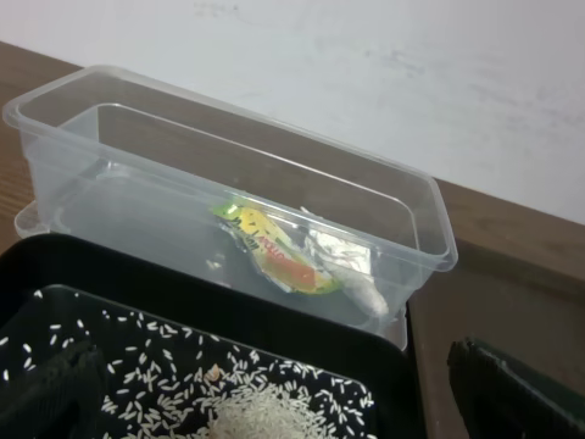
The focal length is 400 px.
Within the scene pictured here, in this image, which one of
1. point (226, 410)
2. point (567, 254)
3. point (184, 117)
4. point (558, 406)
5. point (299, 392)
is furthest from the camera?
point (567, 254)

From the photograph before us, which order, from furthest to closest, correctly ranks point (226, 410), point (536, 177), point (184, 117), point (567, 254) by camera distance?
point (536, 177)
point (567, 254)
point (184, 117)
point (226, 410)

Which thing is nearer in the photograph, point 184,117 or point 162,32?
point 184,117

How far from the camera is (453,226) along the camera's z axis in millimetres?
515

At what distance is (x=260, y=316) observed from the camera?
0.273 m

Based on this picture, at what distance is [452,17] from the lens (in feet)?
1.660

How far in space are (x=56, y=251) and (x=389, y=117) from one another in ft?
1.546

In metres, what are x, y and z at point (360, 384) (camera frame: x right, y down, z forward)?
(0.047, 0.117, 0.282)

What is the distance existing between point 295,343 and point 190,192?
12.7cm

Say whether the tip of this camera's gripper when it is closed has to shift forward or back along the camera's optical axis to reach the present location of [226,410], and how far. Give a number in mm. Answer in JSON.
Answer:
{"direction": "forward", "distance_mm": 144}

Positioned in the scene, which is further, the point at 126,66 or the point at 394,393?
the point at 126,66

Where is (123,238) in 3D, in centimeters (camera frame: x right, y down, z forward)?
(-13.0, 1.5, 29.9)

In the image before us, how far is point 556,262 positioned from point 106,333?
529mm

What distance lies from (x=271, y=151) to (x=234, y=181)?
0.169ft

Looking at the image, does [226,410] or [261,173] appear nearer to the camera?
[226,410]

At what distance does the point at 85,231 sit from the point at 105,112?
122 millimetres

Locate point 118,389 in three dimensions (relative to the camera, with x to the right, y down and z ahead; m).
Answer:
(-0.104, 0.102, 0.231)

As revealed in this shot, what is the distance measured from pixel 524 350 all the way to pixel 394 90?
1.196 ft

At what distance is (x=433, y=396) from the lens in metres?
0.293

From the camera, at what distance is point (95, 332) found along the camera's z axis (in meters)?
0.255

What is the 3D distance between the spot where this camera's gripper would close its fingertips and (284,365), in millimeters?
195

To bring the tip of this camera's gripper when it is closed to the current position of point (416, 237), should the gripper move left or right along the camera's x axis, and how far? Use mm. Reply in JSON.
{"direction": "right", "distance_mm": 107}

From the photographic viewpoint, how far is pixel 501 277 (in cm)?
44.7

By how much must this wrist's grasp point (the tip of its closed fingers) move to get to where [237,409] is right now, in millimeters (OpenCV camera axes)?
(-29, 83, 147)

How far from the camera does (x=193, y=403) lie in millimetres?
237

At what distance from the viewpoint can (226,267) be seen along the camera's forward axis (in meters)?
0.296

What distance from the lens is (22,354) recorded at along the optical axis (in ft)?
0.755
